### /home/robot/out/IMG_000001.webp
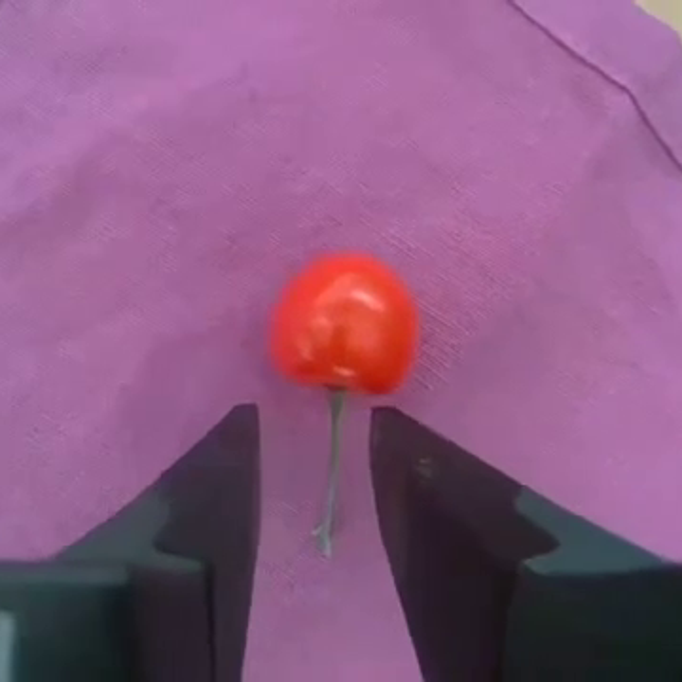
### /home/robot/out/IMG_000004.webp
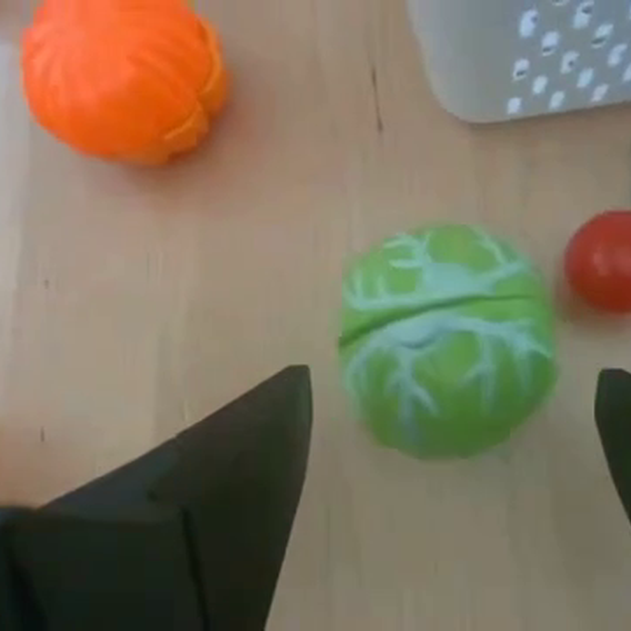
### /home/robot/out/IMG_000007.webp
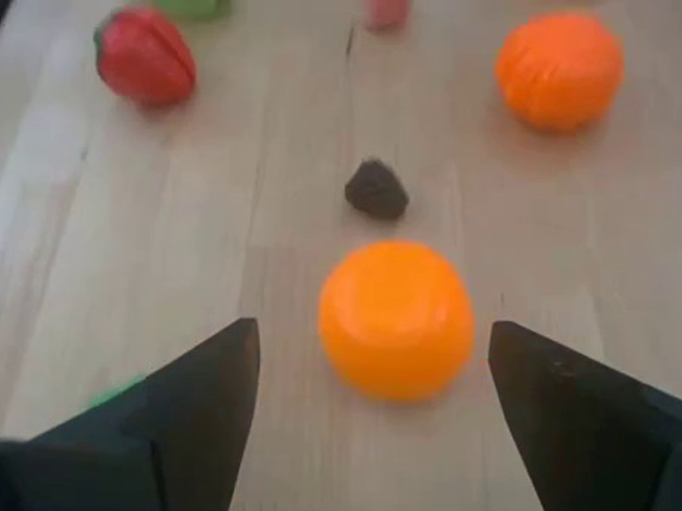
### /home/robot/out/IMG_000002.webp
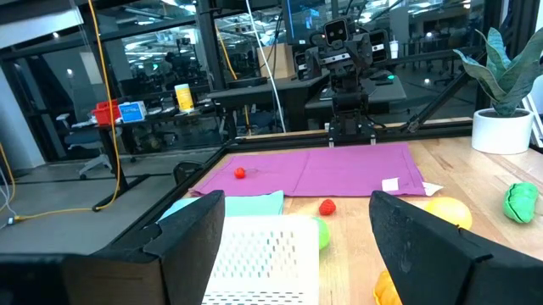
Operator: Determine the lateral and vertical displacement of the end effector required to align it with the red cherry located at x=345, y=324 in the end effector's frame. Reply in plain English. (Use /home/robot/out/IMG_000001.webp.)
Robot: Move 0.2 centimetres right and 2.2 centimetres up to align with the red cherry located at x=345, y=324.
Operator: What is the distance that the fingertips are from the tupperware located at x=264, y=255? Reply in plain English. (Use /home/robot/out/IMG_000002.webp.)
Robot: About 22.2 centimetres straight-line.
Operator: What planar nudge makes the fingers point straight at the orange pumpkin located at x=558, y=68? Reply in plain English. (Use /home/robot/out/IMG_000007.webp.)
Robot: Move 8.0 centimetres right and 6.1 centimetres up.
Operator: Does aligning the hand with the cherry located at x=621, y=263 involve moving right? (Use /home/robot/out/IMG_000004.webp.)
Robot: yep
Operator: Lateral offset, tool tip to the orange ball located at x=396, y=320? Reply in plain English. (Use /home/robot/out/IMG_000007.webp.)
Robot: 0.7 centimetres right to line up with the orange ball located at x=396, y=320.
